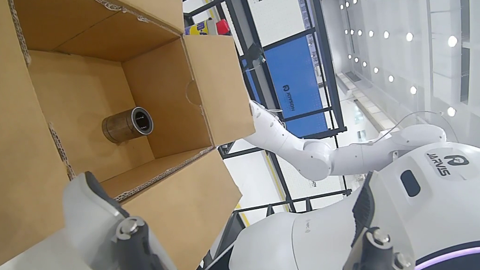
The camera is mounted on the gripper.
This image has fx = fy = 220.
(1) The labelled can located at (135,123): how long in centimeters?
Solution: 8.5
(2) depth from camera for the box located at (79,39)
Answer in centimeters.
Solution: 31.5
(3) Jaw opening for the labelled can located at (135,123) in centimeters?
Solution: 4.9
